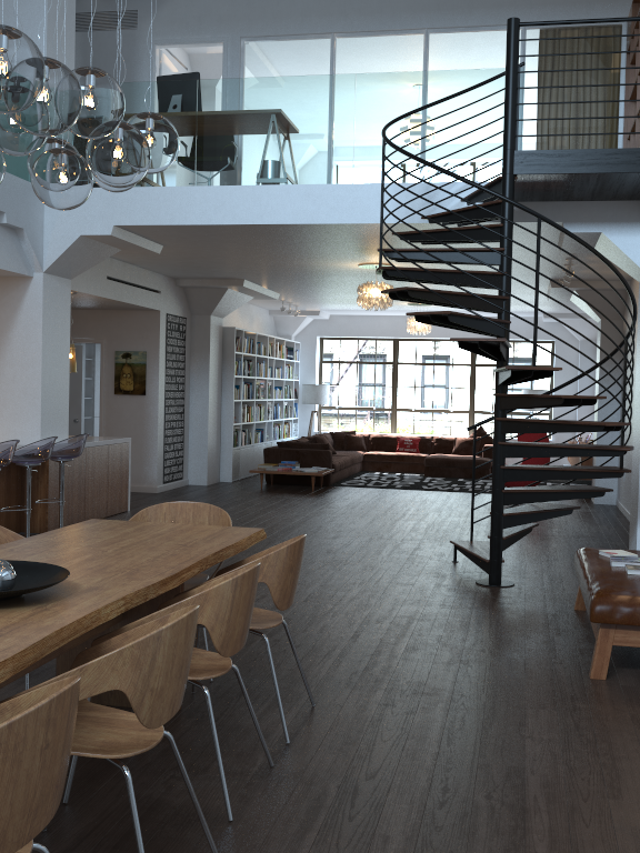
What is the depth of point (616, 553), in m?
6.369
